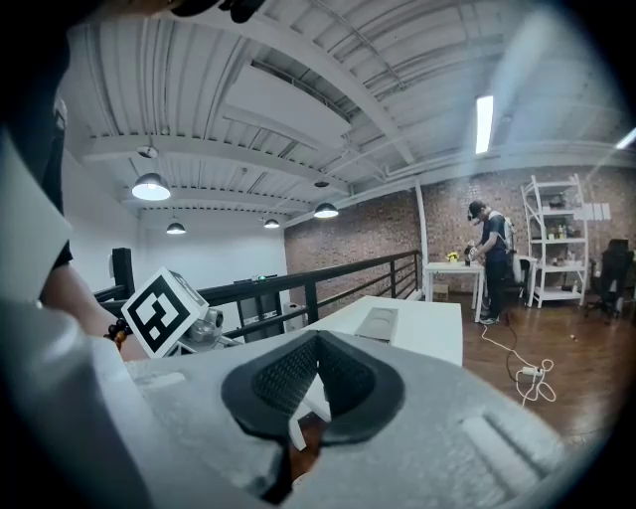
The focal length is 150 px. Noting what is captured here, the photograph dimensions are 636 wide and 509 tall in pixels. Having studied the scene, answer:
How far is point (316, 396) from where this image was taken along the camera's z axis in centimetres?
27.4

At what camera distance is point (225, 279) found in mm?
4269

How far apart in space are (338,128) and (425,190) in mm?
2110

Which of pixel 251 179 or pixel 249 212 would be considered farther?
pixel 249 212

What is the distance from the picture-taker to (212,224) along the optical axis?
396.8 centimetres

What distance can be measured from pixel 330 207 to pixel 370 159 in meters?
1.135

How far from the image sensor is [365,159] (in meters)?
2.200

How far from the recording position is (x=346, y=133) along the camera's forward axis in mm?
1652

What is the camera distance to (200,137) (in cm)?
137.7

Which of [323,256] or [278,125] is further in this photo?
[323,256]

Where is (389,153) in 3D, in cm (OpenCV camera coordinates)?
(121.6, -184.2, 225.4)

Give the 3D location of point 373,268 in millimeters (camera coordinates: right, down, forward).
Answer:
(1163, 282, 3252)

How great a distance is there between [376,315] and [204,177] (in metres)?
3.555

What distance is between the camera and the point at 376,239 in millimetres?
3267

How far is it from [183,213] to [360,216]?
4.985 m

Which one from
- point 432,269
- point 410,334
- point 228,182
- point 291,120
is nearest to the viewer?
point 410,334

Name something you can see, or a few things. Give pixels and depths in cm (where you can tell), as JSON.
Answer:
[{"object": "box", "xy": [379, 321], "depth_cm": 46.1}, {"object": "person", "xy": [491, 259]}]

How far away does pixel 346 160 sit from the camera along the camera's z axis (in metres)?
2.451
